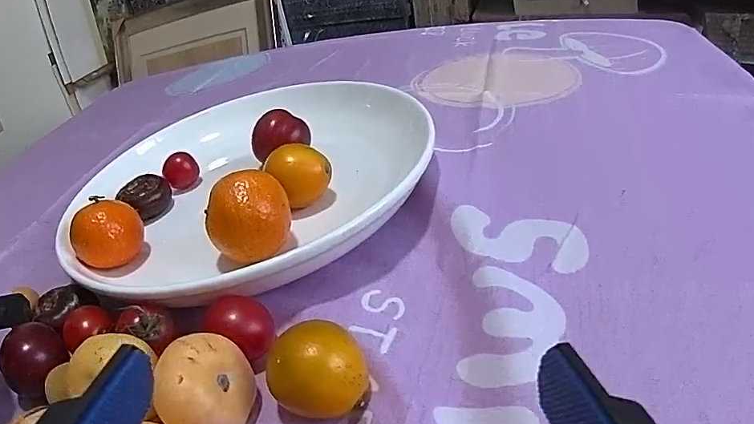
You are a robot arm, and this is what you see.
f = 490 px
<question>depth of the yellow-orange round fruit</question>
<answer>16.7 centimeters</answer>
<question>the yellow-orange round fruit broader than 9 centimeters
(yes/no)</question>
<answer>no</answer>
